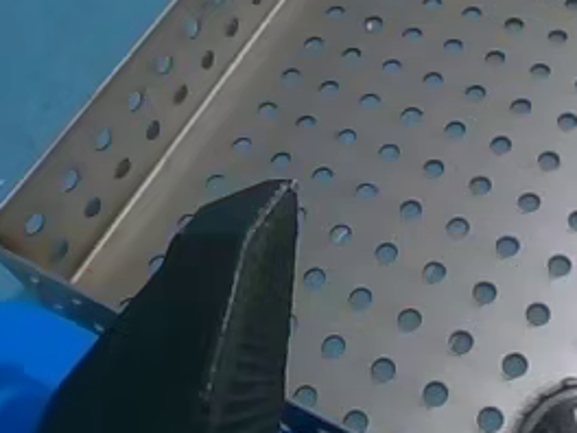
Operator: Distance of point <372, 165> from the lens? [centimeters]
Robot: Roughly 25.9cm from the viewpoint.
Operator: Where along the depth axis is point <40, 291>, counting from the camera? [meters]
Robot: That's 0.232m.
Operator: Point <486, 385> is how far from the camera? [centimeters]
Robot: Its depth is about 21.8cm.
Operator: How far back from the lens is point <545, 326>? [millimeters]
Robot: I'd say 222mm.
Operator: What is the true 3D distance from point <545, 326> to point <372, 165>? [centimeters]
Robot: Looks like 7.1cm.
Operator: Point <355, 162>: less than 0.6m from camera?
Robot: yes
